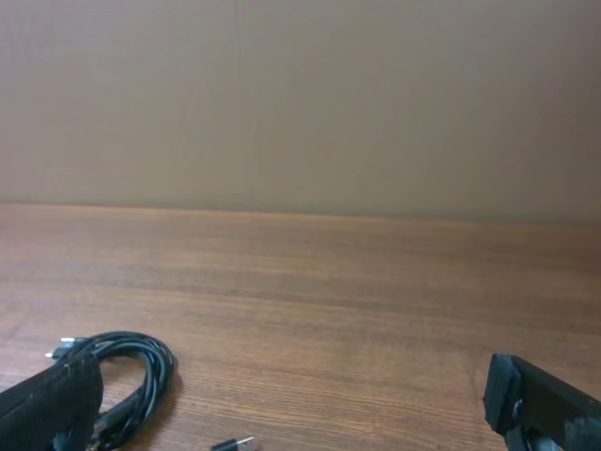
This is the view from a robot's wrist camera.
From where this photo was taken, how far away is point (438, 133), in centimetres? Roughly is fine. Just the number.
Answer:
58
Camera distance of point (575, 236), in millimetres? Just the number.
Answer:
546
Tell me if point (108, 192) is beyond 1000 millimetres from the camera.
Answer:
No
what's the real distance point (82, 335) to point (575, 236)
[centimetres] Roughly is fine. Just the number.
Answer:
61
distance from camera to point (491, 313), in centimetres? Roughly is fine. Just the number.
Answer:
41
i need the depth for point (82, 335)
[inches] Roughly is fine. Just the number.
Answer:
16
